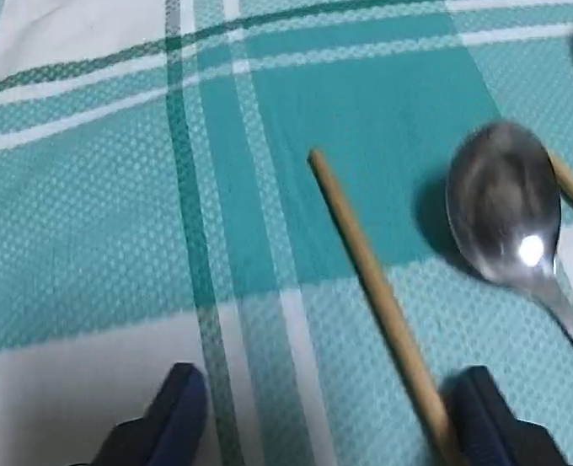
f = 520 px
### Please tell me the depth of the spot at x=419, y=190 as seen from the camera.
Measured from the camera, the spot at x=419, y=190 is 0.138 meters away.

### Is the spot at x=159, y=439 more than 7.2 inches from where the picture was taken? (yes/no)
No.

